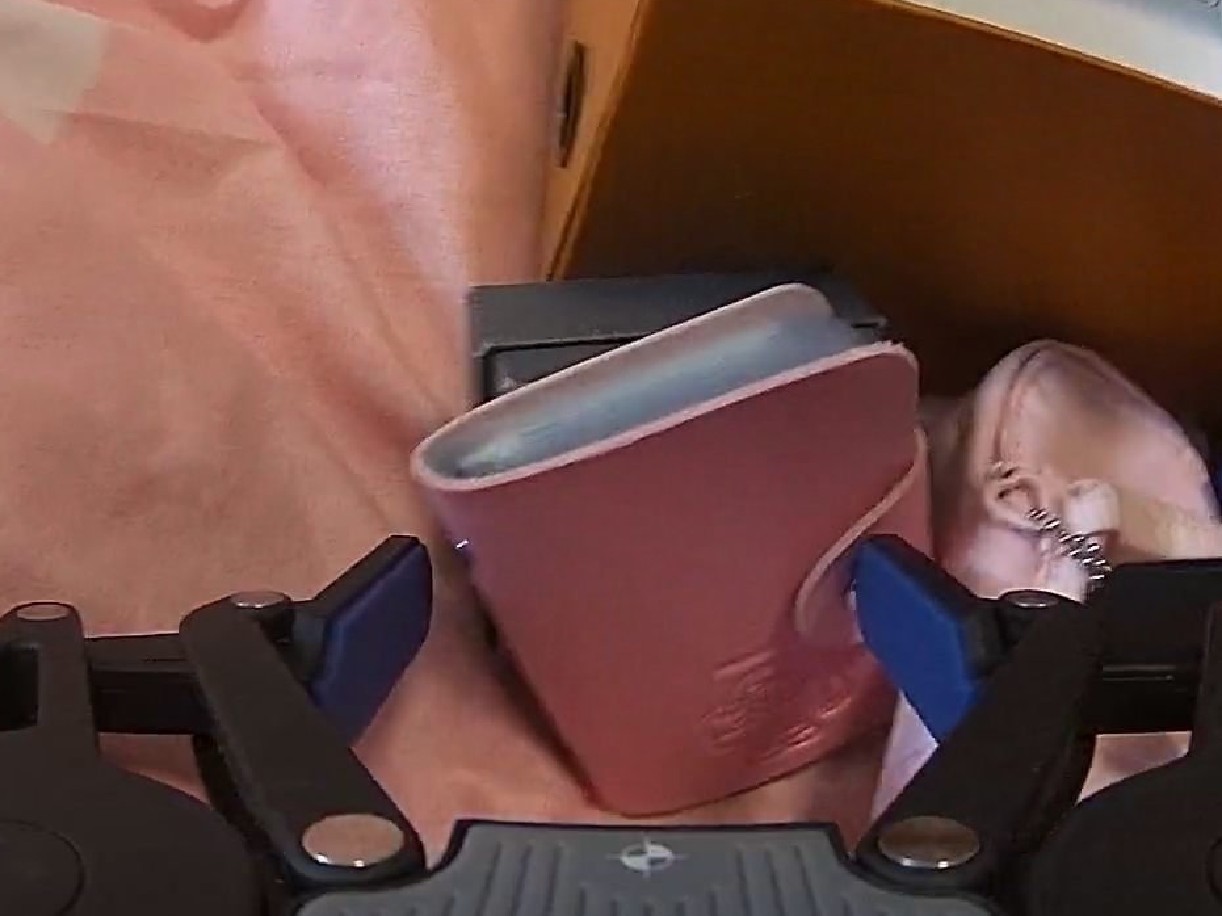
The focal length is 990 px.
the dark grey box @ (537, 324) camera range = 16.0 centimeters
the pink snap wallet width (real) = 7.2 centimeters
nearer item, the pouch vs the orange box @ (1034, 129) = the orange box
